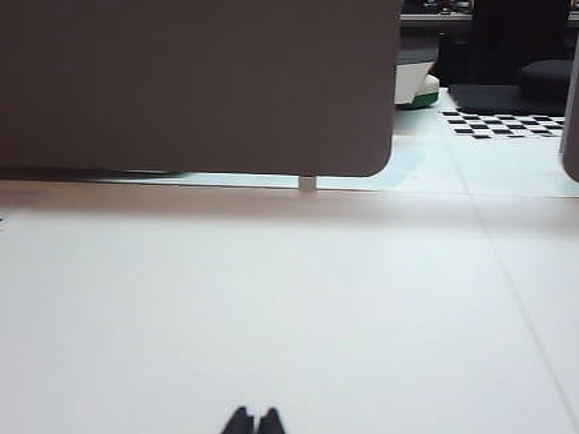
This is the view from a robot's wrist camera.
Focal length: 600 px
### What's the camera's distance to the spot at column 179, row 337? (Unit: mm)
Maybe 460mm.

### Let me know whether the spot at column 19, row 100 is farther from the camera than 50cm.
Yes.

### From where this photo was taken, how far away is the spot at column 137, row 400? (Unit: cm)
It's roughly 39.6cm from the lens.

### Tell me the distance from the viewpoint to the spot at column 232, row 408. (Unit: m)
Roughly 0.386m.

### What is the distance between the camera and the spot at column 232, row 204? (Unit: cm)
The spot at column 232, row 204 sits about 71.2cm away.

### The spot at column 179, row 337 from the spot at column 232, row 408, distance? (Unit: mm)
Close to 92mm.

